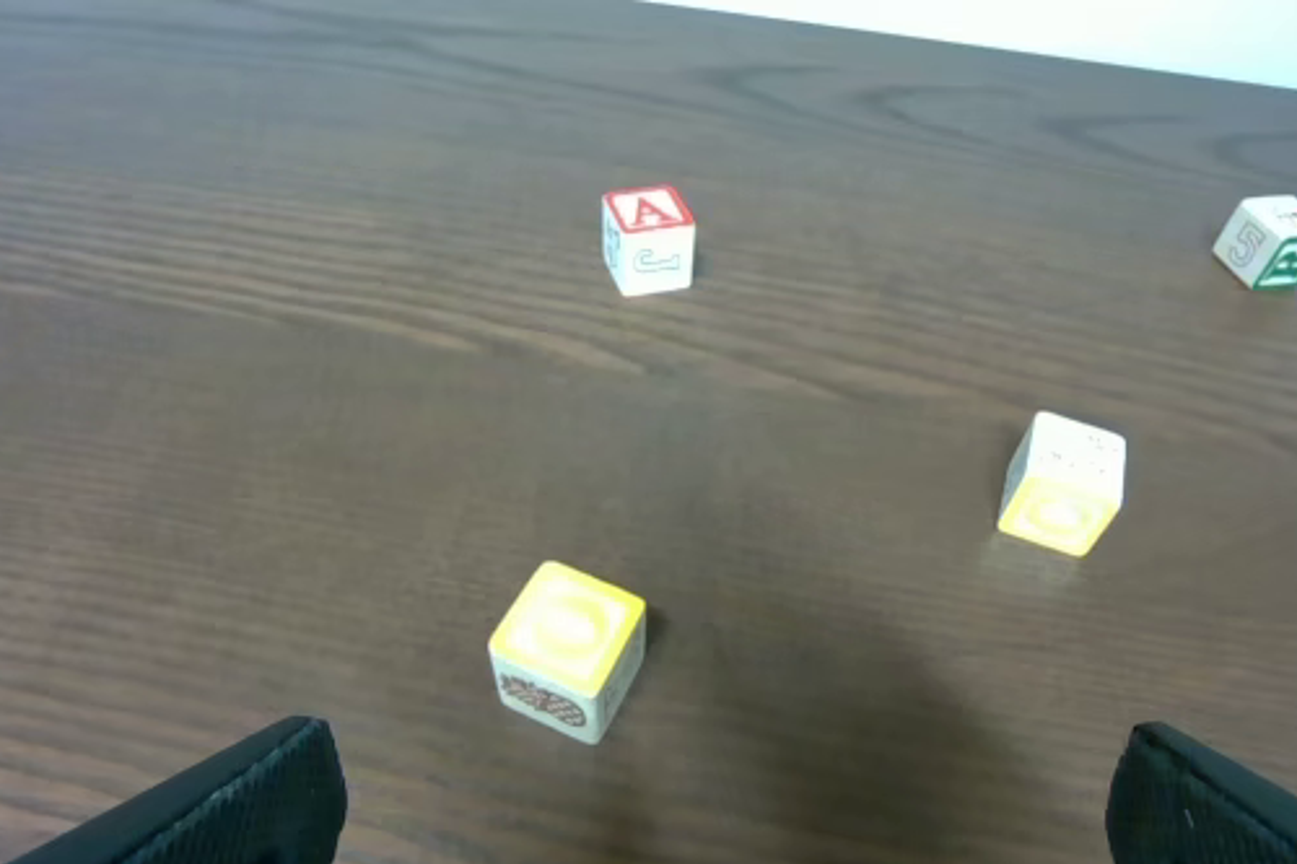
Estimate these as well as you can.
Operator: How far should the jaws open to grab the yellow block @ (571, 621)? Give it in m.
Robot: 0.029 m
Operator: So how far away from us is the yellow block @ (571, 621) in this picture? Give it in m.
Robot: 0.209 m
